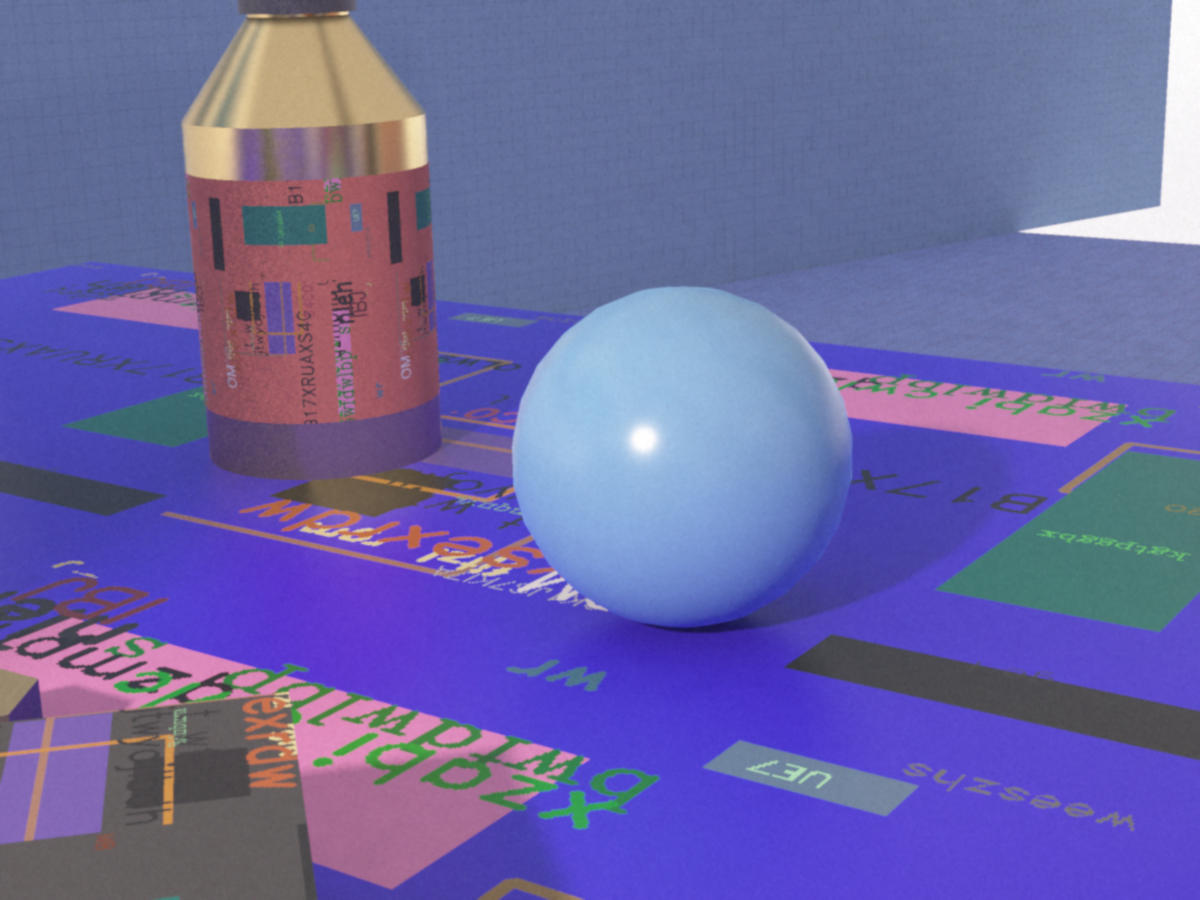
1. Q: distance between the bottle at (312, 251) and the ball at (682, 456), in mm?
162 millimeters
2. Ranking the bottle at (312, 251) and the ball at (682, 456) by distance from the camera, which comes out farther?
the bottle
3. So how far away from us is the point at (432, 174) in this picture, in mm?
3694 millimeters
4. How far are the point at (74, 301) and the point at (1003, 39) from each other, in mm?
4312 millimeters
5. Is the point at (737, 737) further back in the scene than the point at (305, 345)?
no
6. For the log: distance between the point at (663, 550) and the point at (747, 123), in mm?
3973 millimeters
7. Which is closest to the camera between the point at (74, 301) and the point at (1003, 39)?
the point at (74, 301)
